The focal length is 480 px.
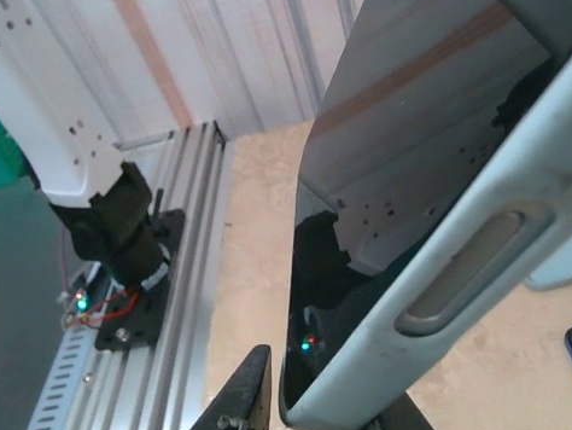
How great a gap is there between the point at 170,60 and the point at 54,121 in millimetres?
368

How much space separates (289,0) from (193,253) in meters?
0.373

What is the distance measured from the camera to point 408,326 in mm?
62

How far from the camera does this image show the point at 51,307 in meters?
0.581

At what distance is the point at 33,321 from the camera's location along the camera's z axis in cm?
57.3

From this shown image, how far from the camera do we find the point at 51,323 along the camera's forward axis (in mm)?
562

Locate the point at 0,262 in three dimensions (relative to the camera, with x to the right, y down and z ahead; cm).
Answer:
(-39.6, 6.6, 67.7)

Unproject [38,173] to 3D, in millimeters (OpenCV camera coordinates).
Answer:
(-219, -37, 429)

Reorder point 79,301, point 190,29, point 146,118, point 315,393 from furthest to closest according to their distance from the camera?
point 146,118 > point 190,29 > point 79,301 > point 315,393

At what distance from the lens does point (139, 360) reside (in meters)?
0.485

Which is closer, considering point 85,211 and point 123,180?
point 85,211

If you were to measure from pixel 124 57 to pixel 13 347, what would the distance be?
42.9cm

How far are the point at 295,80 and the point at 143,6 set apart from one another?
0.241 metres

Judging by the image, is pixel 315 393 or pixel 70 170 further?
pixel 70 170

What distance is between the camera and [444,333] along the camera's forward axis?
0.062 metres

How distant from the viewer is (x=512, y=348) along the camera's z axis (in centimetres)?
37.8

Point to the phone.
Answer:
(409, 152)

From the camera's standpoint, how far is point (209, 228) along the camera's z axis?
0.607 metres
